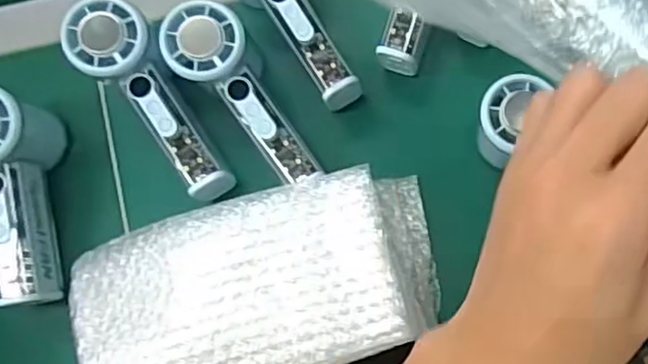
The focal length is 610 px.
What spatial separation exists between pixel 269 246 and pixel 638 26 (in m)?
0.287

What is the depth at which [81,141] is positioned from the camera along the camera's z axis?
0.540 metres

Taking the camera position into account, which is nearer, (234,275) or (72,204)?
(234,275)

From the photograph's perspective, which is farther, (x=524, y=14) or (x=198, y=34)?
(x=198, y=34)

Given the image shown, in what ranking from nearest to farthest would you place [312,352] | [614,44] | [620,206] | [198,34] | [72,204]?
[620,206] → [614,44] → [312,352] → [198,34] → [72,204]

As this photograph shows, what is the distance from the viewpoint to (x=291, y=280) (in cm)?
42.3

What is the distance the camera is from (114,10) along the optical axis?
1.588 ft

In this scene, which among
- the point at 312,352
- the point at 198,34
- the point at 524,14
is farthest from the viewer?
the point at 198,34

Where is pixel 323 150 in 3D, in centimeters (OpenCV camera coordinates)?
(0.3, -2.4, 50.0)

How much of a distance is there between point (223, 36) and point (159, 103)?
6.6 cm

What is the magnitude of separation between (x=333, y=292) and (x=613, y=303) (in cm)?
25.5

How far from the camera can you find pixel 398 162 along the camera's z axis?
502 millimetres

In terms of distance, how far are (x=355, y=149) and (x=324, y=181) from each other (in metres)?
0.075

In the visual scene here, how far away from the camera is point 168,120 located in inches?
18.84

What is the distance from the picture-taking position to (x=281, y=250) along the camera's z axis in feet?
1.410

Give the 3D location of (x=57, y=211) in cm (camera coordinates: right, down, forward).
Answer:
(-19.1, 2.6, 51.7)

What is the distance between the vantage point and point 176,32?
1.549 feet

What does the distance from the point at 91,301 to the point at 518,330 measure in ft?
1.092

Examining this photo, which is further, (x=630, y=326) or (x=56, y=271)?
(x=56, y=271)

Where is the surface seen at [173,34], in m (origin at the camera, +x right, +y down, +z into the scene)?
(-0.098, -0.100, 0.473)

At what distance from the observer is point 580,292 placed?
0.183 m

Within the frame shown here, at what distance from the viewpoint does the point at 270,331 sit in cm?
42.1

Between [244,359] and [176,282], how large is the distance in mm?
69
